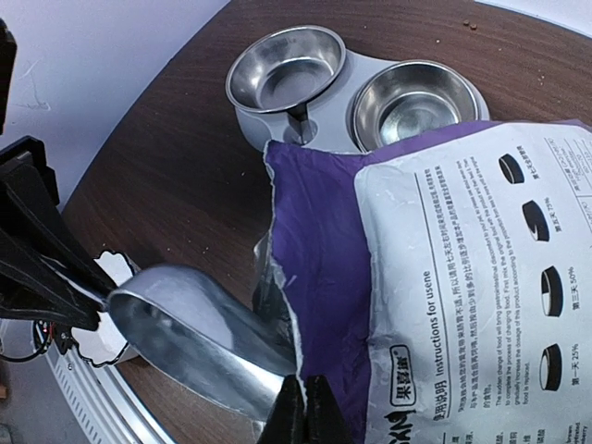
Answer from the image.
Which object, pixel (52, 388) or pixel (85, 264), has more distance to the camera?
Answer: Pixel (52, 388).
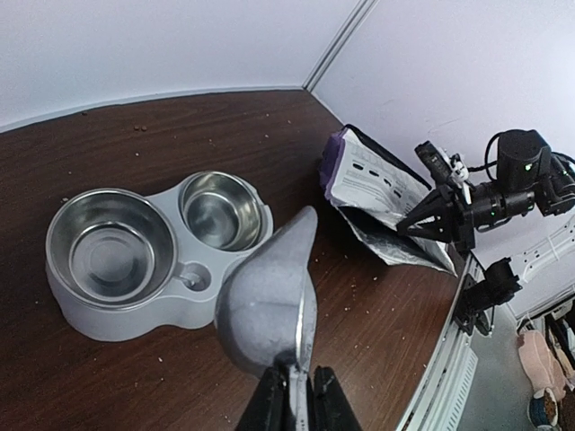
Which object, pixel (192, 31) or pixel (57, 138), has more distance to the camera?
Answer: Pixel (192, 31).
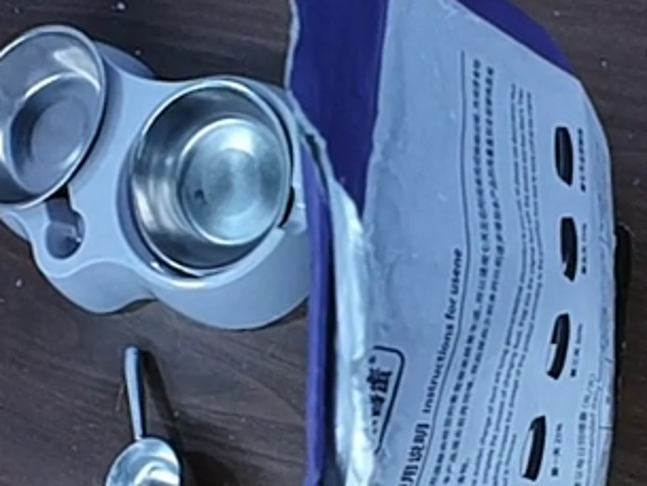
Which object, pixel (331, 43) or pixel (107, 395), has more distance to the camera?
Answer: Pixel (107, 395).
